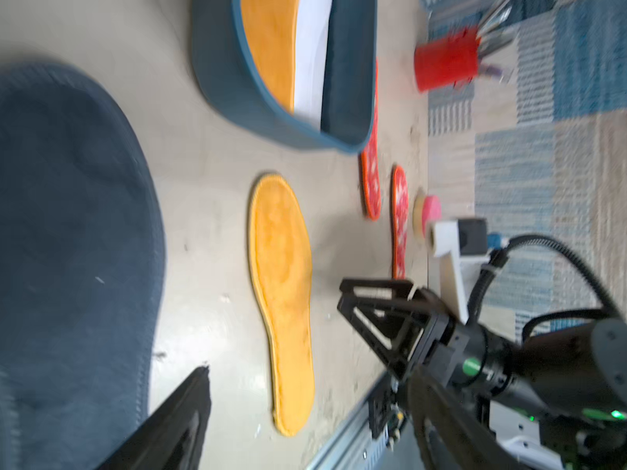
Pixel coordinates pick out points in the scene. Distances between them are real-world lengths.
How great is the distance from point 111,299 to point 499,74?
811mm

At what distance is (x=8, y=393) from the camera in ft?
0.37

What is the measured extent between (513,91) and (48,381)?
83.6cm

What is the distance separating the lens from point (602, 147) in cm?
52.1

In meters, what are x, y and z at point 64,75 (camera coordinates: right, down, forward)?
(-0.115, -0.069, 0.119)

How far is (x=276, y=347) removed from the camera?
0.790ft

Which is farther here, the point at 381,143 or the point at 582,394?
the point at 381,143

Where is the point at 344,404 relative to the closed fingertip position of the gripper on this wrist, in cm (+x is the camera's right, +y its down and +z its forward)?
(4.1, 16.0, 25.4)

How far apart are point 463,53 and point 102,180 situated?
24.88 inches

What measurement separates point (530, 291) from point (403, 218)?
37.8 cm

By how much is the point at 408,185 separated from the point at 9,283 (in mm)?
550

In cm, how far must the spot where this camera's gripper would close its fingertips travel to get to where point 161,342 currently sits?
11.8

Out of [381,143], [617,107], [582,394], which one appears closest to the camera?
[582,394]

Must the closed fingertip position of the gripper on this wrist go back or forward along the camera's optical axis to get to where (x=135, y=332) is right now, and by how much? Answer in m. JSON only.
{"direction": "forward", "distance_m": 0.054}

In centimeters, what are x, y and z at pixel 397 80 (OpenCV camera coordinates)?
(15.1, -26.2, 47.0)

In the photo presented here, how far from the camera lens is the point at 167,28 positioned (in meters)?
0.16

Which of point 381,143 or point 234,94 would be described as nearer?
point 234,94

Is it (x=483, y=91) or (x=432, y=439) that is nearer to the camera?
(x=432, y=439)

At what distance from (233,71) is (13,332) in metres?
0.15

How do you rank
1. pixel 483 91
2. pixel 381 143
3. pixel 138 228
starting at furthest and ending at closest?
pixel 483 91, pixel 381 143, pixel 138 228

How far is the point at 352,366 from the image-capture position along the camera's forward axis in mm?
367

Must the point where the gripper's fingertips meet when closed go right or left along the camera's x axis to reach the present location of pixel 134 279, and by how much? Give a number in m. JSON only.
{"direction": "left", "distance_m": 0.100}

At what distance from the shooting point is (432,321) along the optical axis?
214 millimetres

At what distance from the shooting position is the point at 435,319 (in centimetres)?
21.3

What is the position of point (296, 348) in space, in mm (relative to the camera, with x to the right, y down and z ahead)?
(-18, 104, 262)

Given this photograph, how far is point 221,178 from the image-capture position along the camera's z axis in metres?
0.19

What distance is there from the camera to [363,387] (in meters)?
0.39
